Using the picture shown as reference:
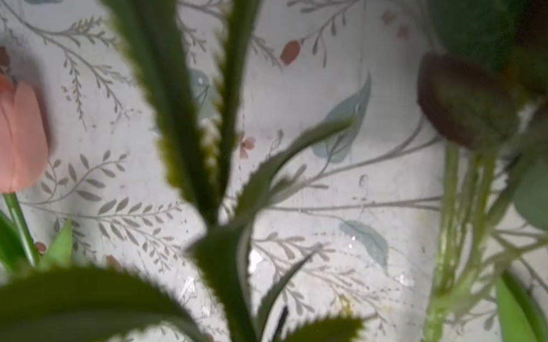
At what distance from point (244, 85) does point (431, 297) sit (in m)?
0.11

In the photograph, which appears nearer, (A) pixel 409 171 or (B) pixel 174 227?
(A) pixel 409 171

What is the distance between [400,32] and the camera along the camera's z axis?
121mm

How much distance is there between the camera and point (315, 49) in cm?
12.8

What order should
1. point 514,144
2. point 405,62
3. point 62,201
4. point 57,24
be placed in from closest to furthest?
point 514,144 → point 405,62 → point 57,24 → point 62,201

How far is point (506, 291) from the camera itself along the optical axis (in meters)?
0.13

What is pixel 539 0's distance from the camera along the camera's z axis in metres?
0.09

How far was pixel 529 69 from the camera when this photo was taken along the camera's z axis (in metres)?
0.09

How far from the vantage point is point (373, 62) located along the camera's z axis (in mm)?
126

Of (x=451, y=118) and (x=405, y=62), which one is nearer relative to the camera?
(x=451, y=118)

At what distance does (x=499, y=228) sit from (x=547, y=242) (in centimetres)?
1.6

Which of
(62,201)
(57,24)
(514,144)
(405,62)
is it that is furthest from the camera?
(62,201)

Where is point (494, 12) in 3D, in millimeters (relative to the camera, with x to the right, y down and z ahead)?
(51, -34, 88)

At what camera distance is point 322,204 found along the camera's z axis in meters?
0.15

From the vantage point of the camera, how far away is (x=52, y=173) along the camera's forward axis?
0.558 feet

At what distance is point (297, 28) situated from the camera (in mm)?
127

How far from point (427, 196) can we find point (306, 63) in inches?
2.48

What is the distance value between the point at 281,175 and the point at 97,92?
84 millimetres

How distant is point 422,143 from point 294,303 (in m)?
0.08

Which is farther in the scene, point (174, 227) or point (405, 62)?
point (174, 227)

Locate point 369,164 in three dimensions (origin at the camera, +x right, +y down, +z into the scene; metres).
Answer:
(0.035, -0.002, 0.137)

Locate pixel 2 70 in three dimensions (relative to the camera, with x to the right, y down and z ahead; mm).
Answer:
(-121, -42, 157)

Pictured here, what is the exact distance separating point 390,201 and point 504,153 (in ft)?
0.15
